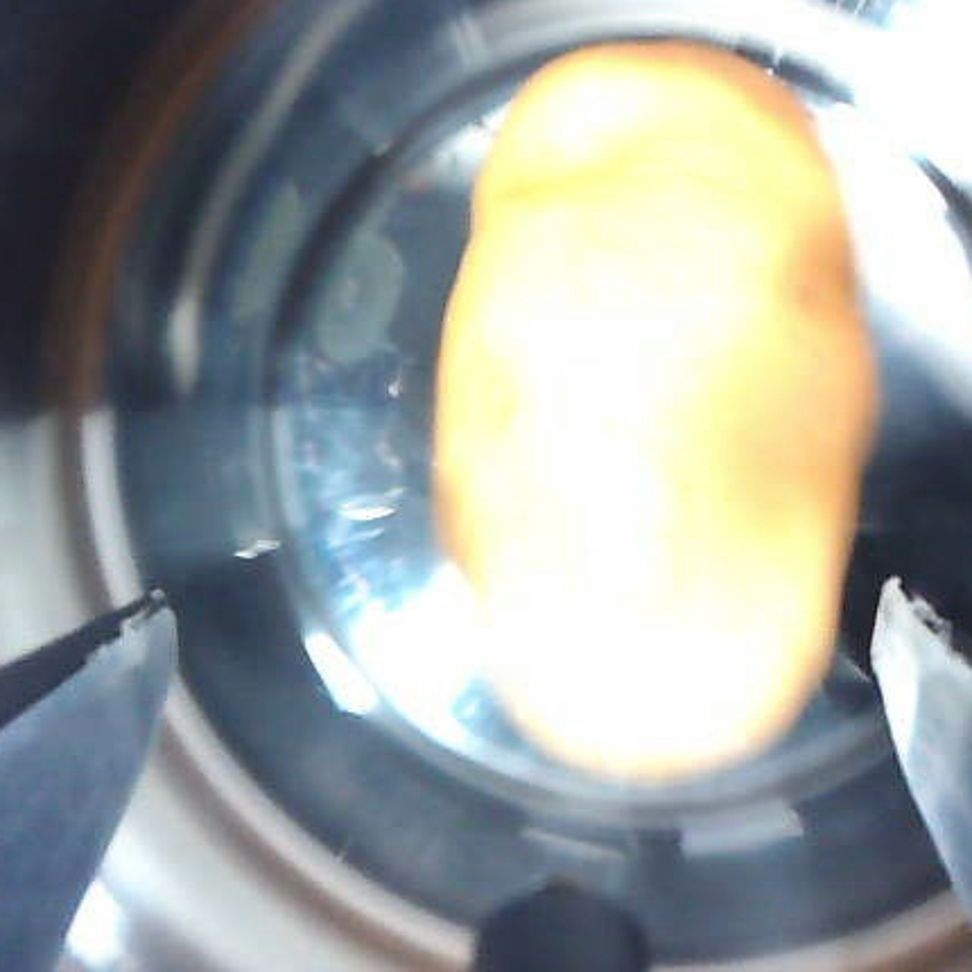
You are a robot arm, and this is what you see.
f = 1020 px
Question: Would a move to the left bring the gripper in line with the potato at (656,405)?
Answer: nope

